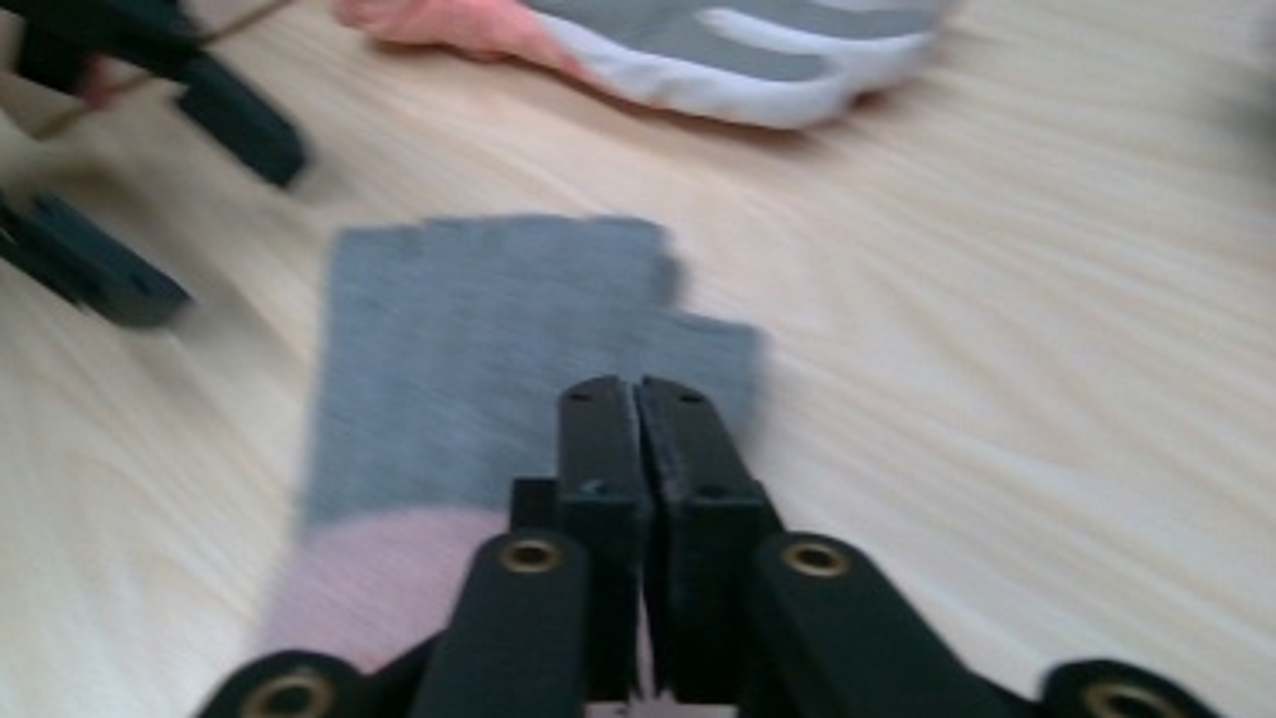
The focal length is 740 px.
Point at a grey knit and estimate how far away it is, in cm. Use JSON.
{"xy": [481, 365], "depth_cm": 19.1}
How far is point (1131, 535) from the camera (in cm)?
15.8
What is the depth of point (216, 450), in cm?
19.7
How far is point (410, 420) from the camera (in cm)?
18.8
